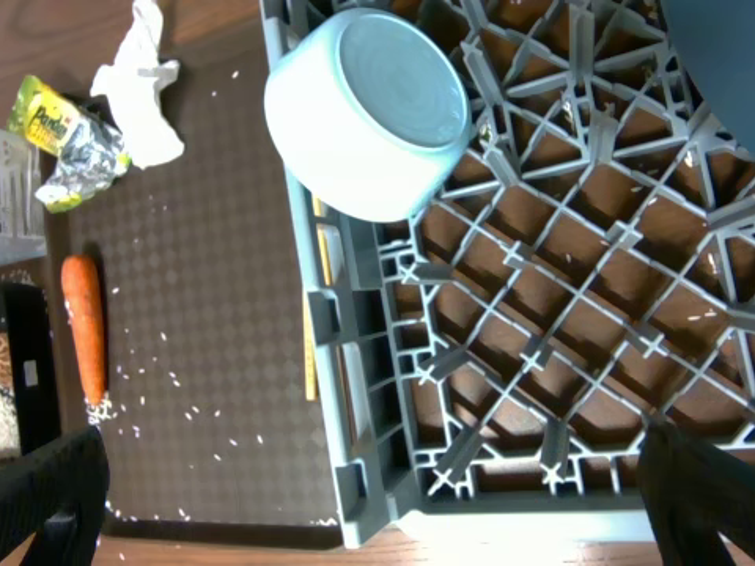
**Would the carrot get closer to the centre if the camera's view shifted left?**
Yes

**Which way, right or left, should the robot turn its wrist to bring the carrot to the middle of the picture?**
Left

